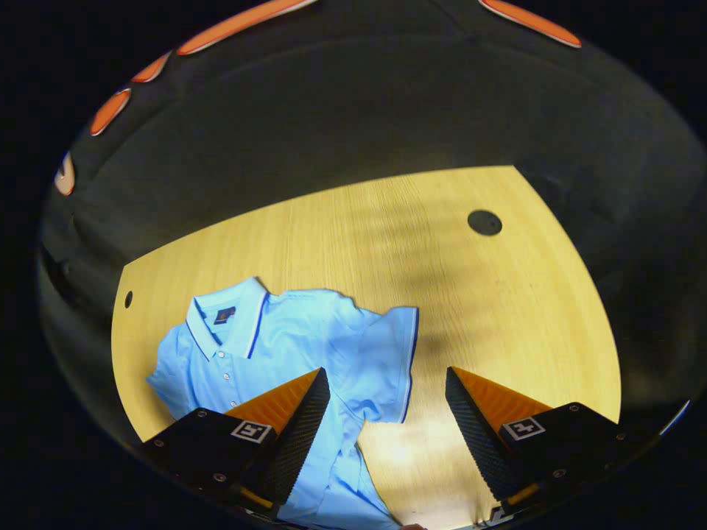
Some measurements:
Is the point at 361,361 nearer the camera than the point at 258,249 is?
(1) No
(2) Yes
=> 2
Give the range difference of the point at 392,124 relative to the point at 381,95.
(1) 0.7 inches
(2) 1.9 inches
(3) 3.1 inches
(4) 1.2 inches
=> 2
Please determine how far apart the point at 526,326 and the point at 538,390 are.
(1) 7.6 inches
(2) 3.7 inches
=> 2
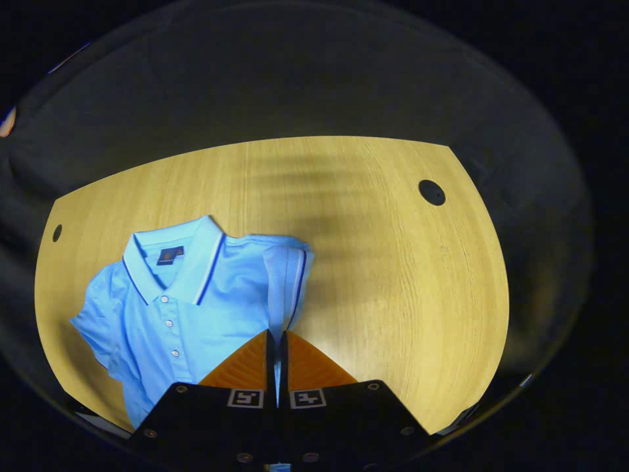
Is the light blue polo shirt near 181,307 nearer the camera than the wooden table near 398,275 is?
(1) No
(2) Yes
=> 2
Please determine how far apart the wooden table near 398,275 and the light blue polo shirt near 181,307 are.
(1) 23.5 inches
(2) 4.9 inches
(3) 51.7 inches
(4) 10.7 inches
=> 4
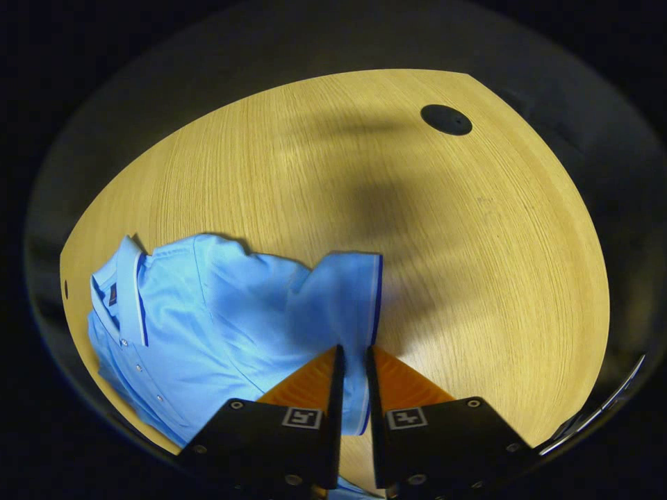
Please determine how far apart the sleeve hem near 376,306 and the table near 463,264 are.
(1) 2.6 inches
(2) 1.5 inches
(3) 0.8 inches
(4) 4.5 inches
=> 1
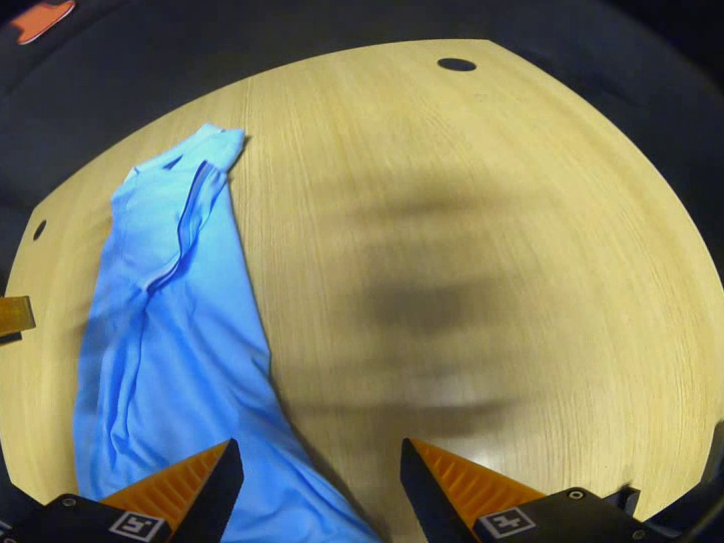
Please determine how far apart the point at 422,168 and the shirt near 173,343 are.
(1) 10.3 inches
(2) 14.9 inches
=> 1
